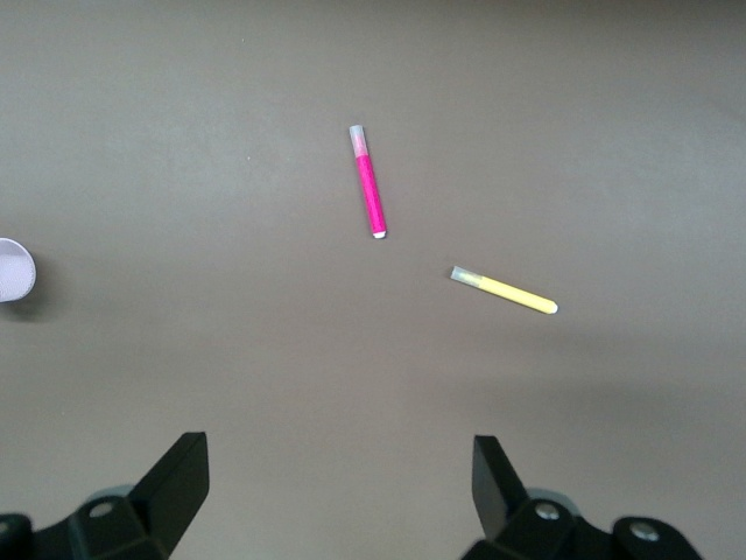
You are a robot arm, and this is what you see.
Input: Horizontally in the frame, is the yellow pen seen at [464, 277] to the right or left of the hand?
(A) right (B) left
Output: (A) right
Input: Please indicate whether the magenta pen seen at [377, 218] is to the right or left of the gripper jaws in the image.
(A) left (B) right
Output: (B) right
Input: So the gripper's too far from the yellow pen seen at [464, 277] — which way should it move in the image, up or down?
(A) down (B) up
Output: (B) up
